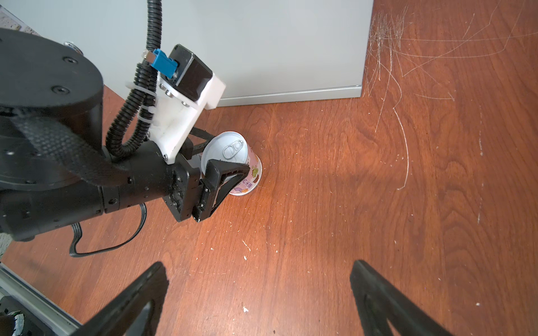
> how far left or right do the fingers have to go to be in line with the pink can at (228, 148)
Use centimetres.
3.9 cm to the left
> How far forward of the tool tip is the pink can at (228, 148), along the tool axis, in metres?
0.193 m
